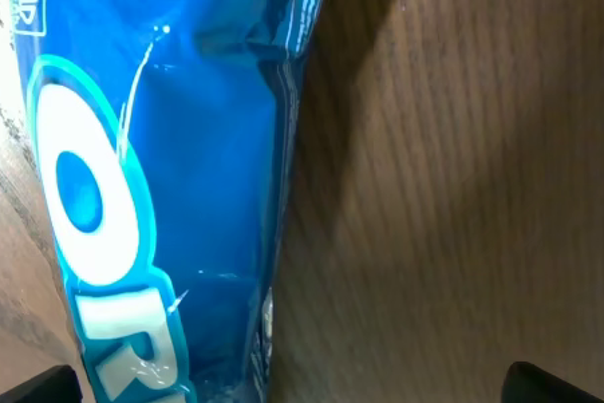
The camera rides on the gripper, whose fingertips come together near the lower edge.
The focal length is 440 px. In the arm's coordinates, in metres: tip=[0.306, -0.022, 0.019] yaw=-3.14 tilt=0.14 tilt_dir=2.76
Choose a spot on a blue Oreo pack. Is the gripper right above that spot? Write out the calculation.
Blue Oreo pack: pixel (161, 79)
Spot straight below the gripper: (269, 306)
Offset right in the image ≈ -0.017 m
Offset up in the image ≈ 0.067 m
Image right, in the arm's axes = (cos(yaw), sin(yaw)) = (cos(-3.14), sin(-3.14)) = (-1.000, -0.002)
Image up, in the arm's axes = (-sin(yaw), cos(yaw)) = (0.002, -1.000)
Move = offset right × image right + offset up × image up = -0.017 × (-1.000, -0.002) + 0.067 × (0.002, -1.000) = (0.017, -0.067) m
Goal = tip + move = (0.306, -0.022) + (0.017, -0.067) = (0.323, -0.089) m
Distance to move = √(0.017² + (-0.067)²) = 0.069 m
Lined up (within 0.02 m)? 0.069 ≥ 0.02, so no
